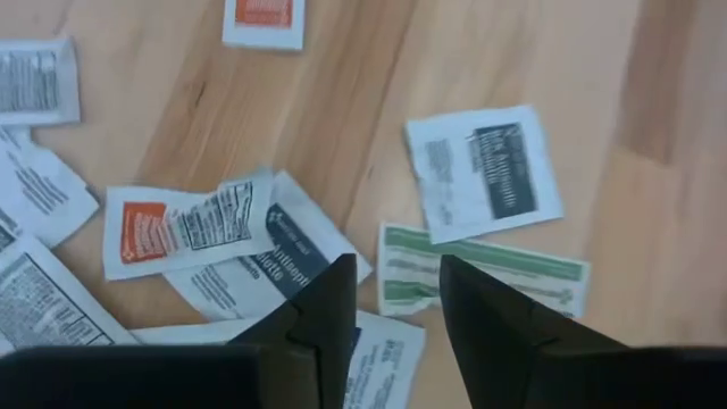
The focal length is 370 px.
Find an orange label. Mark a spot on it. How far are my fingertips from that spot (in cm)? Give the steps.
Where the fingertips would meet: pixel (402, 270), depth ~ 10.9 cm
Orange label: pixel (142, 248), depth ~ 12.8 cm
Forward = object depth - fingertip depth = 12.8 - 10.9 = 1.9 cm
Right of the fingertips ~ -8.9 cm
Down from the fingertips ~ -0.4 cm
Total distance = sqrt(forward**2 + right**2 + down**2) = sqrt(1.9**2 + (-8.9)**2 + (-0.4)**2) = 9.1 cm
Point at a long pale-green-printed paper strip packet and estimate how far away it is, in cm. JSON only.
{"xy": [549, 277], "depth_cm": 14.8}
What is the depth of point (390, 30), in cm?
15.0
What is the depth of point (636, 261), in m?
0.154
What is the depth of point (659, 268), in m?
0.155
